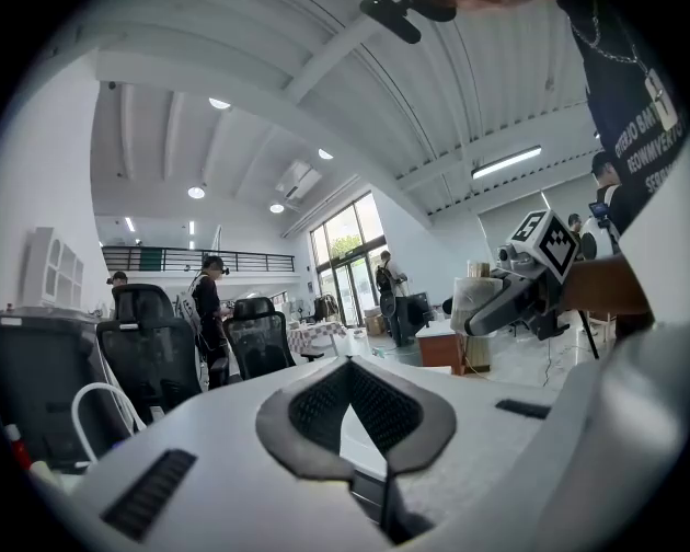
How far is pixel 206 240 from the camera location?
202.85 inches

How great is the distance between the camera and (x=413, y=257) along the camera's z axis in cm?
426.0

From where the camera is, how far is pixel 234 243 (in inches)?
228.05

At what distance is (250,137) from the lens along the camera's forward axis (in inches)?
137.69

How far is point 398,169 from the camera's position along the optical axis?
2.16 m

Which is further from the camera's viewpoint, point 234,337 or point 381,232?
point 381,232

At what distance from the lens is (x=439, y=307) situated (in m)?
3.44

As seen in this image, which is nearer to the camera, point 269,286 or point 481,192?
point 481,192

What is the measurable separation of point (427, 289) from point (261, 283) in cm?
588.3

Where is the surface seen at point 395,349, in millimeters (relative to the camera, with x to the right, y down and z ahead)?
(946, 1379, 2856)

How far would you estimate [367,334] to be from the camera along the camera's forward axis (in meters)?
4.55

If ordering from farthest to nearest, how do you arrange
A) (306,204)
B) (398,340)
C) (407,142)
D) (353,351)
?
(306,204), (353,351), (398,340), (407,142)

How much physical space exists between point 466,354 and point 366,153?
317.1 centimetres

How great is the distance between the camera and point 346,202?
574.0 centimetres

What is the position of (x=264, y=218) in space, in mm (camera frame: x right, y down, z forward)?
(-3623, -2594, 6805)

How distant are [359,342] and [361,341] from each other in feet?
0.33

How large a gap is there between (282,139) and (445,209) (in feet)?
16.02

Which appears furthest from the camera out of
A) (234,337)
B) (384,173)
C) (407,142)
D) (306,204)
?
(306,204)

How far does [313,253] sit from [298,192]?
100.00 inches

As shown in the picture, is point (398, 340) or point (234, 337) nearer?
point (234, 337)

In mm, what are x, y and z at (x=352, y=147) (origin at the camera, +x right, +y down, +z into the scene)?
(71, -1294, 1413)

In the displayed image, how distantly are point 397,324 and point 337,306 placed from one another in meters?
3.57

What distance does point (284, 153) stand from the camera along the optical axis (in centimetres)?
427.4
